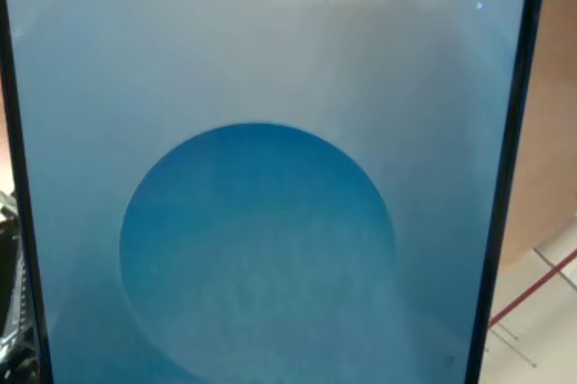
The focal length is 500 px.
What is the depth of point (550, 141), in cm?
82.0
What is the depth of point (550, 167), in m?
0.834
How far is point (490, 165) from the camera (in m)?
0.075
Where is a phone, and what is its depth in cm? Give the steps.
Pixel: (264, 109)
Endpoints: (25, 240), (499, 240)
Span in pixels = 499 - 25 = 474 px
Physical span ≈ 7.5 cm
Depth = focal length · physical span / span in pixels = 500 · 7.5 / 474 = 7.9 cm
